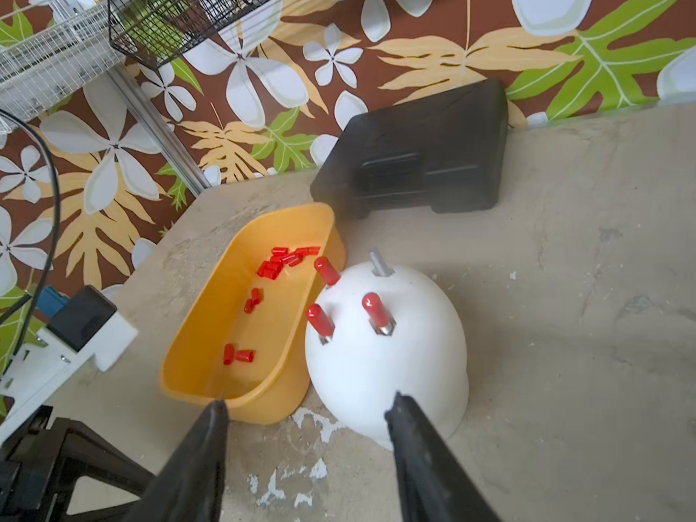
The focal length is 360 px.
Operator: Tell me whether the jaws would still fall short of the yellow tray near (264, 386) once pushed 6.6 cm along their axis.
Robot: Yes.
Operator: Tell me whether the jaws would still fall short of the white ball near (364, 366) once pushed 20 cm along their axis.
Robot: No.
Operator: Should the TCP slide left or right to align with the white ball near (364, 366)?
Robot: right
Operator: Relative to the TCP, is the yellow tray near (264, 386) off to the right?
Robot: No.
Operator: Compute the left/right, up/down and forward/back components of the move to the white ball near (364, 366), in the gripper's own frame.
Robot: Right: 3.4 cm, down: 8.8 cm and forward: 9.6 cm.
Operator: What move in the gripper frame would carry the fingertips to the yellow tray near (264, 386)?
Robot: Left: 3.7 cm, down: 16.0 cm and forward: 14.2 cm.
